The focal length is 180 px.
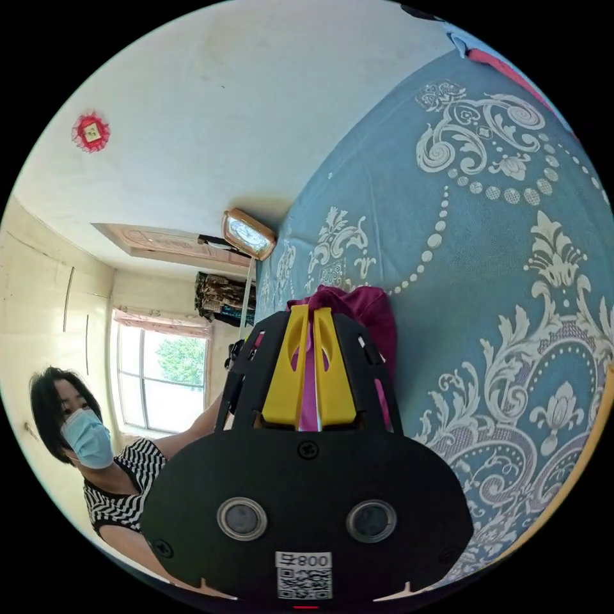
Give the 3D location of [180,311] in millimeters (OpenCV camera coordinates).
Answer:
(-2618, -4, 3060)

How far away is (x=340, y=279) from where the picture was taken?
0.415 meters

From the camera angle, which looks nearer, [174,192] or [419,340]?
[419,340]

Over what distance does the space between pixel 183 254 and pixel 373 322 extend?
2.763 m

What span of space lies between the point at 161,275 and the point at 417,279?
418.8cm

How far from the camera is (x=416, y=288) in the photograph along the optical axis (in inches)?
8.85

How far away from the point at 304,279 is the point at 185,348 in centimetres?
383.4

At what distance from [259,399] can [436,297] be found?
0.229 metres

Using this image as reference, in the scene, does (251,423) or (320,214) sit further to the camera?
(320,214)

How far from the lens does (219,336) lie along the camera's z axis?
11.080 feet

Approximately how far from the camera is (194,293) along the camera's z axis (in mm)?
3168

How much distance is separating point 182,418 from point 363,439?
501.0cm

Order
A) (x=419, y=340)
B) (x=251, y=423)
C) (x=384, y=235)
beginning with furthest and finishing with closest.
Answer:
1. (x=384, y=235)
2. (x=419, y=340)
3. (x=251, y=423)

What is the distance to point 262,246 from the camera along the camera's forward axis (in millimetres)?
1254

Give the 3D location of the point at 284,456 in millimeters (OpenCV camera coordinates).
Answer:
(-7, 43, 43)

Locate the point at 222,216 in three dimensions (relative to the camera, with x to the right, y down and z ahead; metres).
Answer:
(-0.611, -0.664, 1.059)

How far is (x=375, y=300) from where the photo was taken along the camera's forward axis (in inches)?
10.37

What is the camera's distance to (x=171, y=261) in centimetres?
209.2

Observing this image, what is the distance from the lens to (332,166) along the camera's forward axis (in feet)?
1.632

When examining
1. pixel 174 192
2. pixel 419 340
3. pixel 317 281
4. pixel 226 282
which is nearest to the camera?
pixel 419 340

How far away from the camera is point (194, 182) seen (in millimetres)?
706

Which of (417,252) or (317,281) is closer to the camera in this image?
(417,252)

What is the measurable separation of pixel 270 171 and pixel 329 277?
25.03 inches
